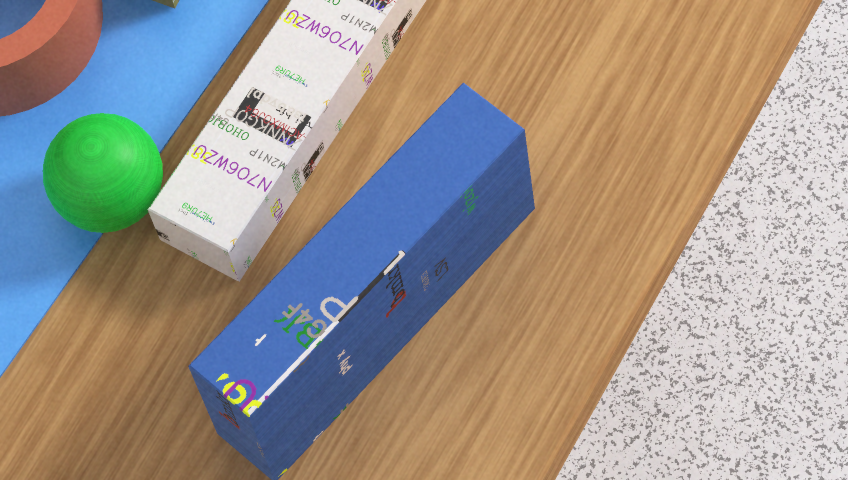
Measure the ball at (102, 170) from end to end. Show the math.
Physical size ≈ 5.5 cm
Endpoints: (72, 223), (131, 121)
Apparent size = √((131 - 72)² + (223 - 121)²) = 118 px
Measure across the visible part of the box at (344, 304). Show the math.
Physical size ≈ 19.8 cm
Endpoints: (220, 436), (516, 123)
Apparent size = √((516 - 220)² + (436 - 123)²) = 431 px
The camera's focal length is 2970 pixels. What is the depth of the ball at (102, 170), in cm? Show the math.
Depth = focal length × physical size / apparent size = 2970 × 5.5 / 118 = 138.4 cm
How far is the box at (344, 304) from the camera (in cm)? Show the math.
Depth = focal length × physical size / apparent size = 2970 × 19.8 / 431 = 136.4 cm
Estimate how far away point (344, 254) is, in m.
1.318
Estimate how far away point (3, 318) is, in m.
1.414
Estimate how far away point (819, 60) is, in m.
2.112
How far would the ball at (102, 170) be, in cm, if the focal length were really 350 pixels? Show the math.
Depth = focal length × physical size / apparent size = 350 × 5.5 / 118 = 16.3 cm
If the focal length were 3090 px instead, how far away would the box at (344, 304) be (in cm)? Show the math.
Depth = focal length × physical size / apparent size = 3090 × 19.8 / 431 = 142.0 cm
